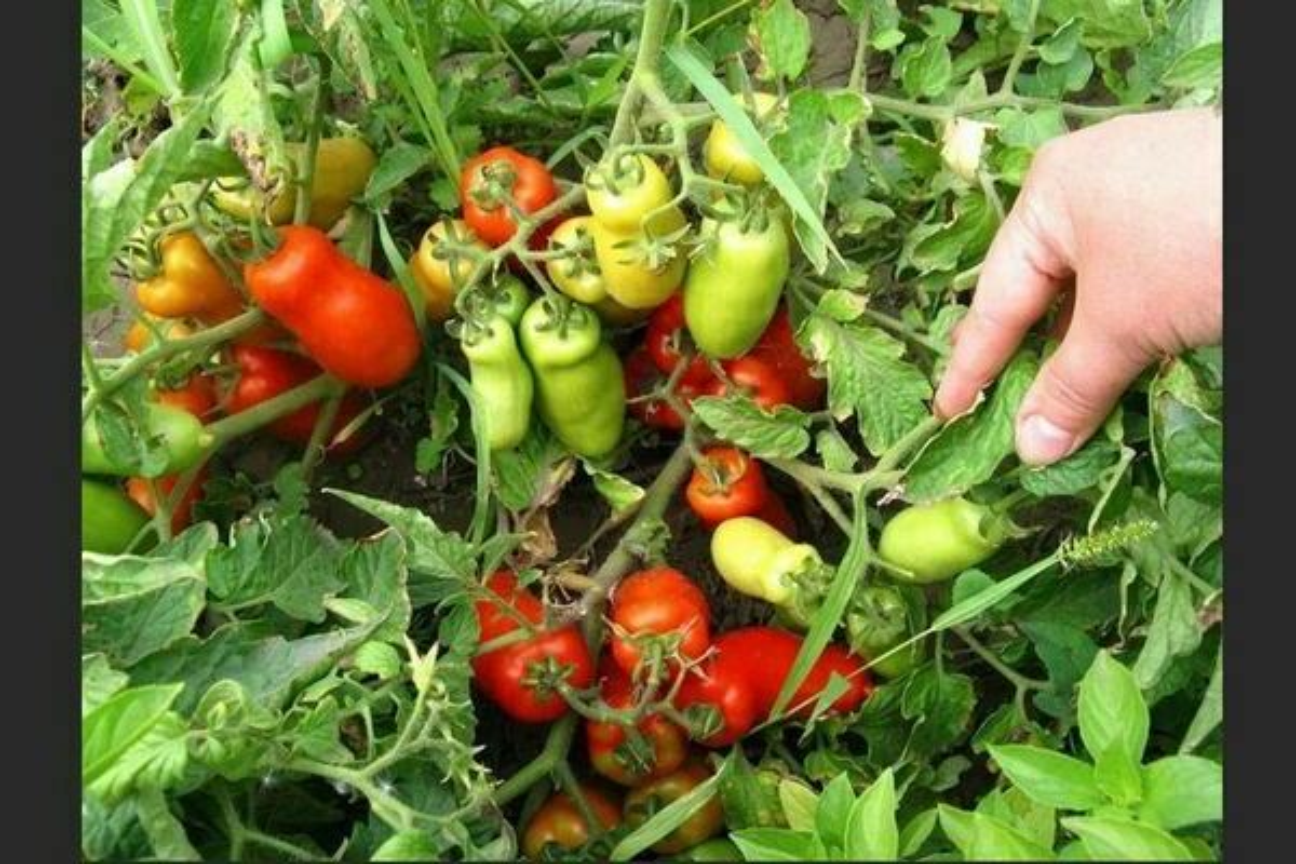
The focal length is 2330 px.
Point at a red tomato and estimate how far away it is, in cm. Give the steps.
Pixel: (780, 662)
Edges: (716, 644), (871, 692)
Apparent size = √((871 - 716)² + (692 - 644)²) = 162 px
Physical size ≈ 5.8 cm
Depth = focal length · physical size / apparent size = 2330 · 5.8 / 162 = 83.4 cm
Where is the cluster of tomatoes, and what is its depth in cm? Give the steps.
Pixel: (646, 687)
Edges: (474, 675), (862, 700)
Apparent size = √((862 - 474)² + (700 - 675)²) = 389 px
Physical size ≈ 13.8 cm
Depth = focal length · physical size / apparent size = 2330 · 13.8 / 389 = 82.7 cm
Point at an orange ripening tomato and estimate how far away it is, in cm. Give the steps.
Pixel: (189, 284)
Edges: (163, 266), (238, 312)
Apparent size = √((238 - 163)² + (312 - 266)²) = 88 px
Physical size ≈ 3.1 cm
Depth = focal length · physical size / apparent size = 2330 · 3.1 / 88 = 82.1 cm
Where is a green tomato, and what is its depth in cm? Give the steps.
Pixel: (575, 376)
Edges: (547, 299), (603, 454)
Apparent size = √((603 - 547)² + (454 - 299)²) = 165 px
Physical size ≈ 5.9 cm
Depth = focal length · physical size / apparent size = 2330 · 5.9 / 165 = 83.3 cm
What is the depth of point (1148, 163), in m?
0.714
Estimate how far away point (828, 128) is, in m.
0.778
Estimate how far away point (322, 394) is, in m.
0.866
